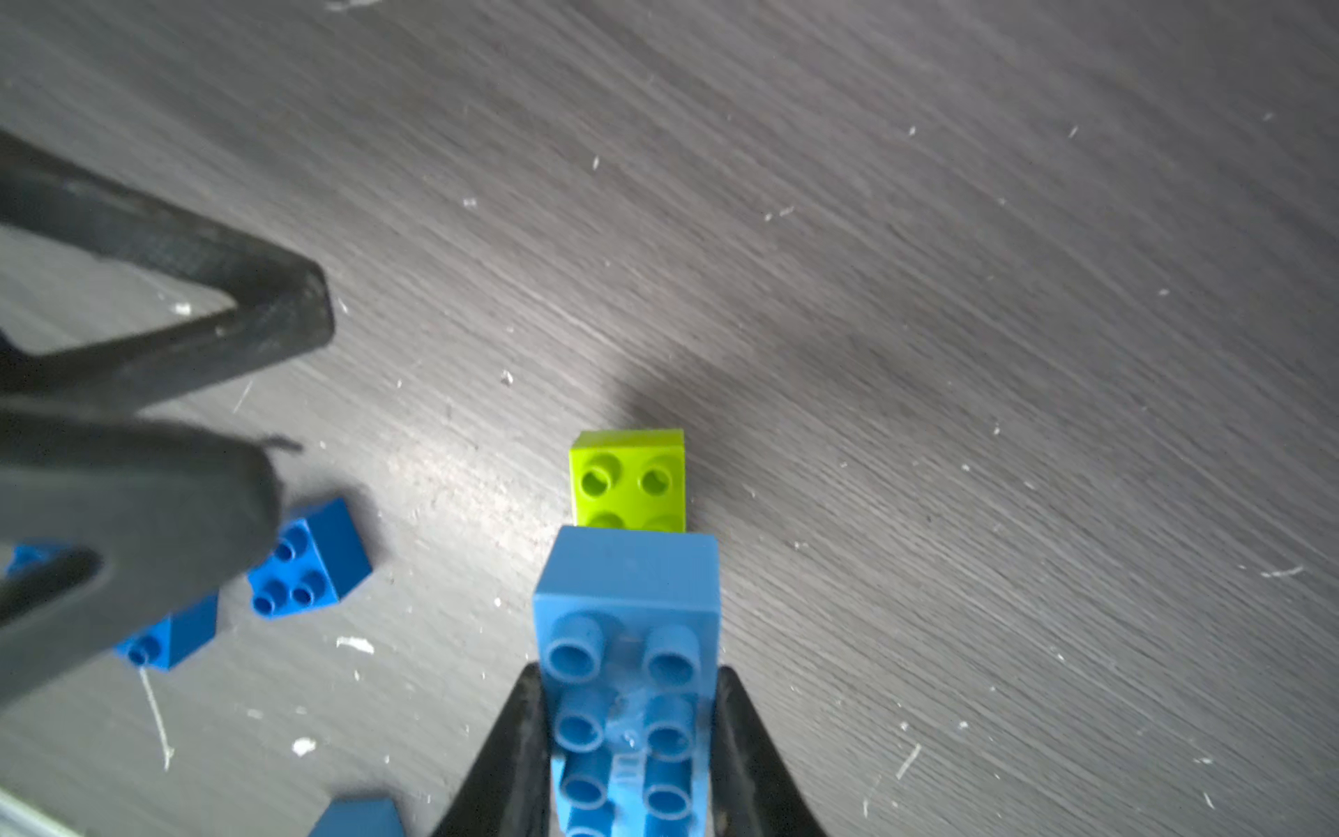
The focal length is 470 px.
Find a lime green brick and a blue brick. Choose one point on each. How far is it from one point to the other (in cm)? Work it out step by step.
Lime green brick: pixel (630, 492), depth ≈ 11.5 cm
Blue brick: pixel (630, 588), depth ≈ 7.6 cm
Gap in the image plane ≈ 0.9 cm
Depth gap = 11.5 − 7.6 = 3.9 cm
Distance = √(gap in the image plane² + depth gap²) = √(0.9² + 3.9²) = 4.0 cm
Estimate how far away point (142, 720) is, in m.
0.21
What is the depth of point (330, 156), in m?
0.15
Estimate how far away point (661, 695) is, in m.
0.08
